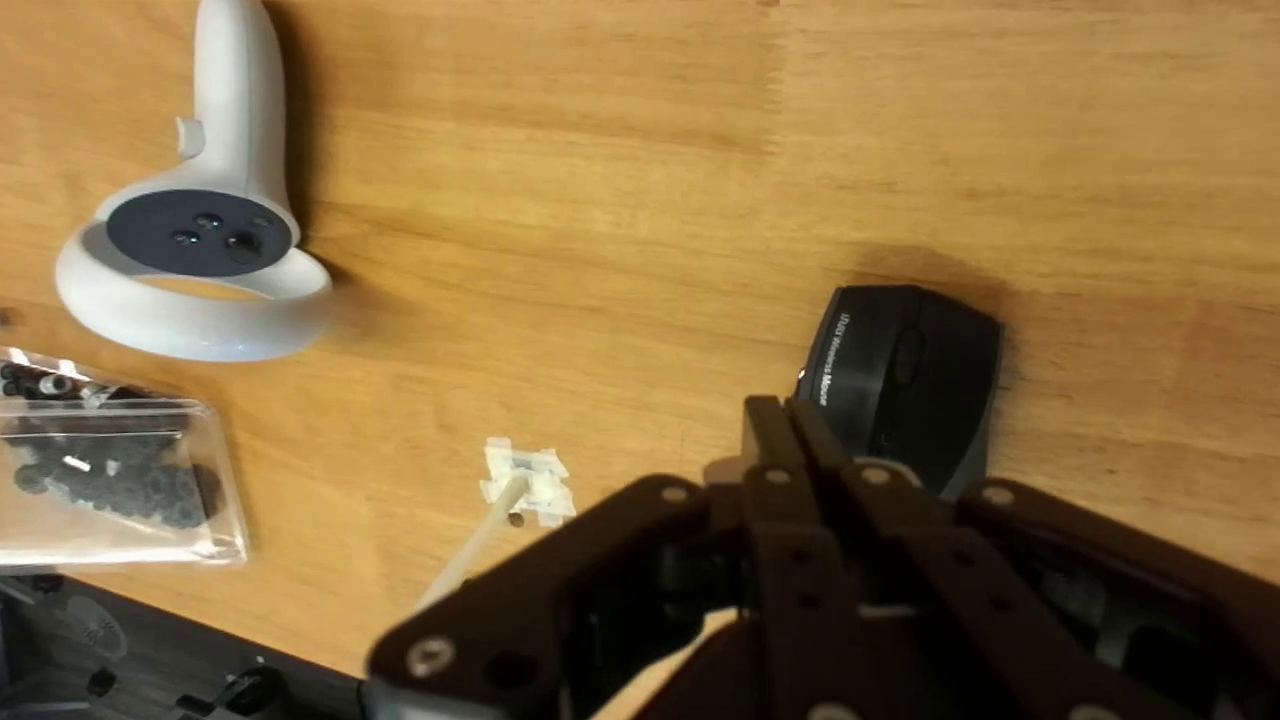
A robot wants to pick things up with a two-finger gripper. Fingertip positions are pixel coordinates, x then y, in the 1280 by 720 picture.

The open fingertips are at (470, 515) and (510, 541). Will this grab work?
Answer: Yes

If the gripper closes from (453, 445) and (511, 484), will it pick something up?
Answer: No

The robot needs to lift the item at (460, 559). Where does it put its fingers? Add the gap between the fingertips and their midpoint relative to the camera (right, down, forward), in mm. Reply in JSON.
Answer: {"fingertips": [[464, 505], [521, 541]], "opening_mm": 30, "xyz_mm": [-66, 71, 326]}

